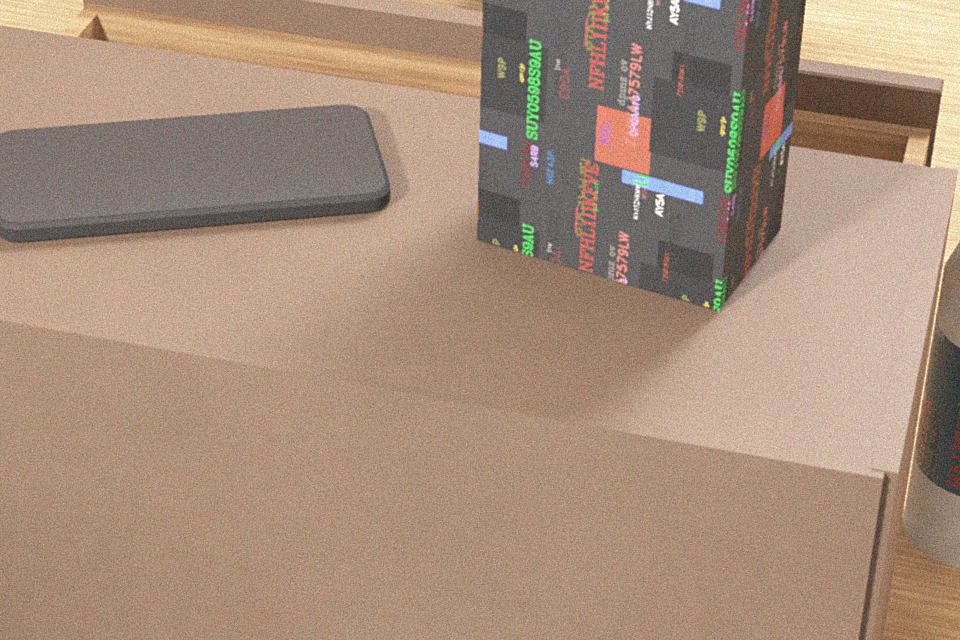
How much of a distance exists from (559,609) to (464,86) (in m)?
0.291

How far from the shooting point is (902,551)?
107.0 cm

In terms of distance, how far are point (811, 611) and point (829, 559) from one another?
0.024 meters

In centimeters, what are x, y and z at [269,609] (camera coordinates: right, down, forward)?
(-7.6, 10.4, 84.9)

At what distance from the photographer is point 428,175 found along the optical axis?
888 mm

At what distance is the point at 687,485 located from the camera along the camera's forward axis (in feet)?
2.516

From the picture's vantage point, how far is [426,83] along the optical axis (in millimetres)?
1024

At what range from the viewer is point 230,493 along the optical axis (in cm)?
82.2

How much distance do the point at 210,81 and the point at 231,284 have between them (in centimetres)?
14.5

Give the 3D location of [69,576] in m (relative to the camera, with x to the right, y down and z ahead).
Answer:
(-0.151, 0.094, 0.866)

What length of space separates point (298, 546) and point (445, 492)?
0.065 metres

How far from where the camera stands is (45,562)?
865 mm

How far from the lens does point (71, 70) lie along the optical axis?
0.947 metres

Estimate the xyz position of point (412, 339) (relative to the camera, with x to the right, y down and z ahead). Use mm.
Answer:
(-23, 7, 801)

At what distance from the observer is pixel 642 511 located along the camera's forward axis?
778 millimetres

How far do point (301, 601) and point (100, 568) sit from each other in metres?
0.077

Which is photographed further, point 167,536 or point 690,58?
point 167,536

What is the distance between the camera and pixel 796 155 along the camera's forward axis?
2.970 ft

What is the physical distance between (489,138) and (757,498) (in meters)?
0.161

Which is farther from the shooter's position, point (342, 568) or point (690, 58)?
point (342, 568)
